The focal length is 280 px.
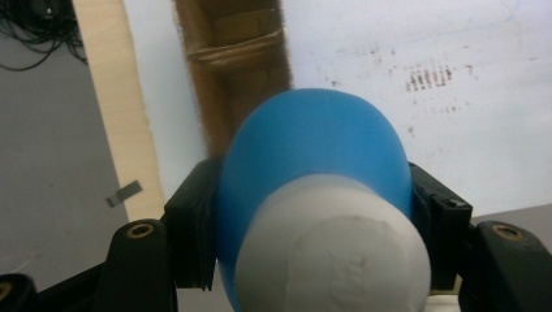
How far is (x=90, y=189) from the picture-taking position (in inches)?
45.60

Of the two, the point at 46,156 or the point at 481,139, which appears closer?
the point at 481,139

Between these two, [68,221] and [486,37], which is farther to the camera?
[68,221]

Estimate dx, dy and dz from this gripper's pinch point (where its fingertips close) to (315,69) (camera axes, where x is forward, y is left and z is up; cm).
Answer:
(33.0, -5.2, 14.4)

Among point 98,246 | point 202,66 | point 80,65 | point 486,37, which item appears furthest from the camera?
point 98,246

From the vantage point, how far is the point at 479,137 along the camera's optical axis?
452 mm

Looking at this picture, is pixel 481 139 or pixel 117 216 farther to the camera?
pixel 117 216

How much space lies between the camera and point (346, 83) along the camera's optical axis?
0.445 metres

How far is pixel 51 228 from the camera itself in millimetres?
1182

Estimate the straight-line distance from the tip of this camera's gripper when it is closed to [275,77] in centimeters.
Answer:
35.2

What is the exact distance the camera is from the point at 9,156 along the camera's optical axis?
1.153m

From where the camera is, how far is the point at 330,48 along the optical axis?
440 millimetres

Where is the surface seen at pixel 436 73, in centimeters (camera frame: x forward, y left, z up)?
(44.2, -25.2, 13.1)

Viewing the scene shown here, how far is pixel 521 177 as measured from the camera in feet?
1.506

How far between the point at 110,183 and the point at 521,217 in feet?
4.253

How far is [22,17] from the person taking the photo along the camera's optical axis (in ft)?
3.598

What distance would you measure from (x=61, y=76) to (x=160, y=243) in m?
1.379

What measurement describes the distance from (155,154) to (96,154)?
84.3cm

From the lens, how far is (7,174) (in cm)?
116.1

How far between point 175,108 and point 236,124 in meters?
0.105

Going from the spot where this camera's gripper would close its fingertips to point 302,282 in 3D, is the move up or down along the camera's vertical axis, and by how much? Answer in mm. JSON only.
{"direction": "down", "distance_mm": 17}

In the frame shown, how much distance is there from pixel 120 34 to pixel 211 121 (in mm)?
275

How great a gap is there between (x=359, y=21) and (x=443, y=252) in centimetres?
43.6

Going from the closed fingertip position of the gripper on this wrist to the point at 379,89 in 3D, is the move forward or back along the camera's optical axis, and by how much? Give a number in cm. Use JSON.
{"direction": "forward", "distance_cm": 33.2}

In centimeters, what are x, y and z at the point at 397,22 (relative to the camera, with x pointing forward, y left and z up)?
(43.4, -18.7, 20.7)

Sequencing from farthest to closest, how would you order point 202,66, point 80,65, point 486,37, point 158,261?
point 80,65 → point 486,37 → point 202,66 → point 158,261

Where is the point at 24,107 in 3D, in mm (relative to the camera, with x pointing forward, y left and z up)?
(1132, 1019, 199)
